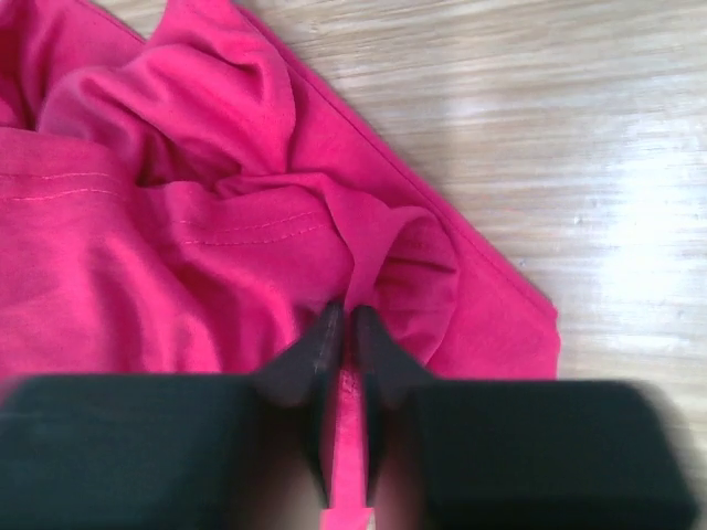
farther object (pixel column 518, row 421 | pixel column 387, row 124) ... pixel column 387, row 124
real distance pixel column 518, row 421 to pixel column 28, row 51 ... 21.9 centimeters
pixel column 662, row 127 camera distance ... 12.5 centimeters
pixel column 397, row 27 / pixel column 549, row 36 distance ... 4.6 centimeters
shallower of pixel column 28, row 51 and pixel column 557, row 215 ... pixel column 557, row 215
measured distance pixel column 662, row 127 to pixel column 557, row 215 ... 3.7 centimeters
pixel column 397, row 27 depth ... 13.8 centimeters
